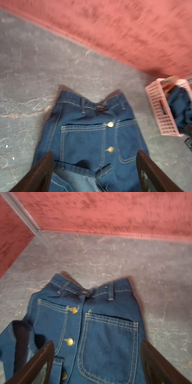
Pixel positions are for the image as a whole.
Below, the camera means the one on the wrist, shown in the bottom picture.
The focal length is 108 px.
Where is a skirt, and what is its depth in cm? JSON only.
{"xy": [106, 333], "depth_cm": 25.9}
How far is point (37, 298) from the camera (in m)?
0.354
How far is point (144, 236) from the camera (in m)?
0.383
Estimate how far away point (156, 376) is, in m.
0.070
